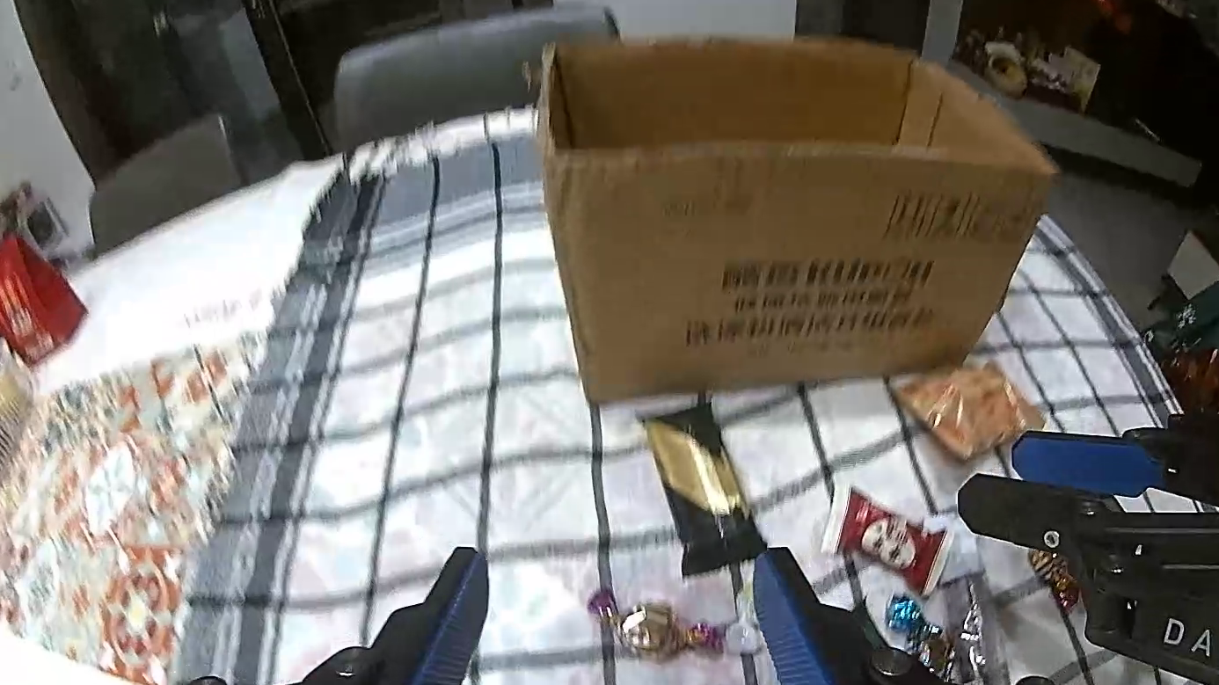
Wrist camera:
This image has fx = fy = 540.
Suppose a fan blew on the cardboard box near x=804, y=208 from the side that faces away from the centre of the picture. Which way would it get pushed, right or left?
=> Left.
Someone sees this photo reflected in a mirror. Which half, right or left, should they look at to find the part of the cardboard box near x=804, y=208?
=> Left.
